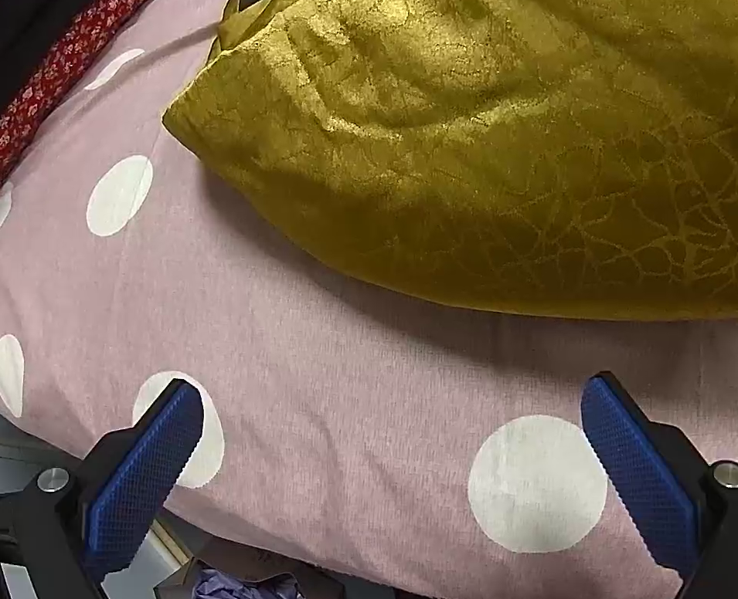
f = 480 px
**Question:** Does point column 457, row 197 lie farther from the camera than point column 729, row 120?
**Answer:** yes

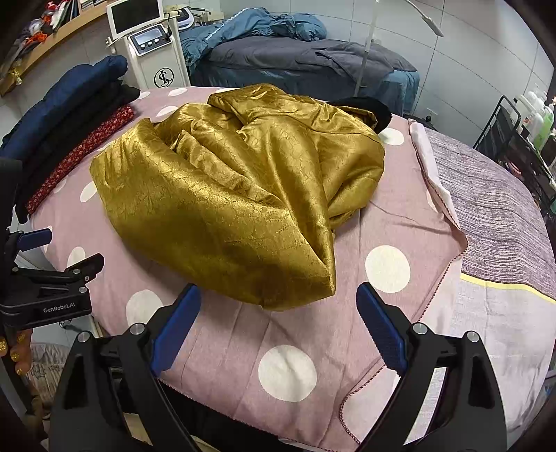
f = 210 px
**Question:** Does point column 109, row 180 lie farther from the camera than point column 300, row 244?
**Answer:** yes

